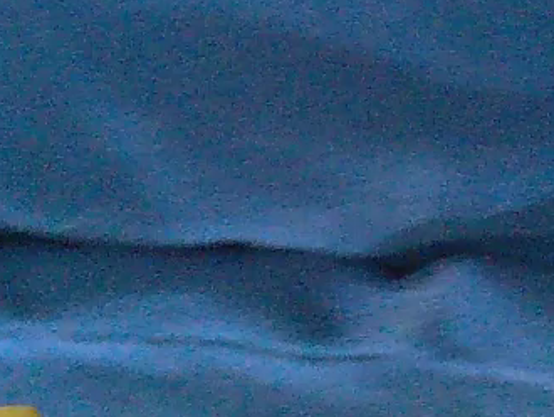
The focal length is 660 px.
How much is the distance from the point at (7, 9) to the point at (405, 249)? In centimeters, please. Around 6.3cm
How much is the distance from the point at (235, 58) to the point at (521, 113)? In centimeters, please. Around 3.7cm
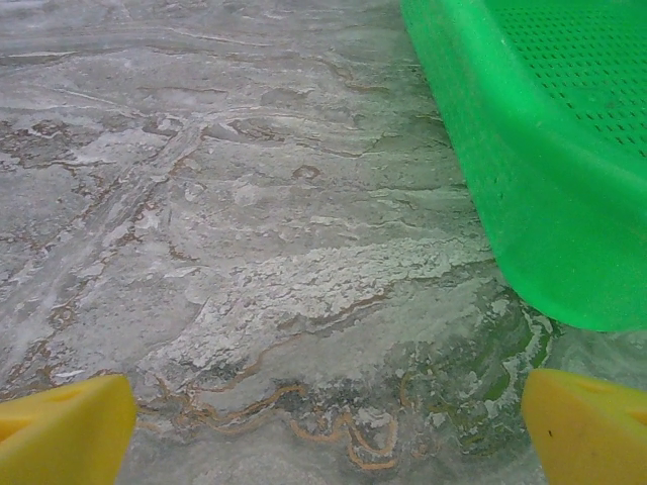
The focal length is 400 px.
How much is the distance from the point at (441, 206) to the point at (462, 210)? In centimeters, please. Around 1.1cm
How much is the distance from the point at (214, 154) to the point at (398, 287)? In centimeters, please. Around 13.5cm
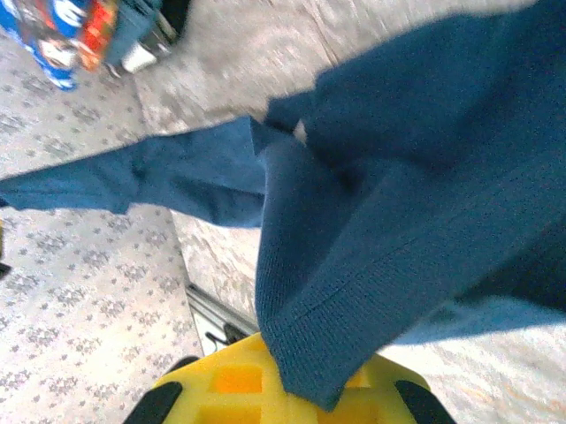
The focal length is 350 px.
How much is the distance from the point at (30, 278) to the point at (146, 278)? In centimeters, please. Around 21.6cm
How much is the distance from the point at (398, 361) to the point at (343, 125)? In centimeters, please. Around 22.3cm
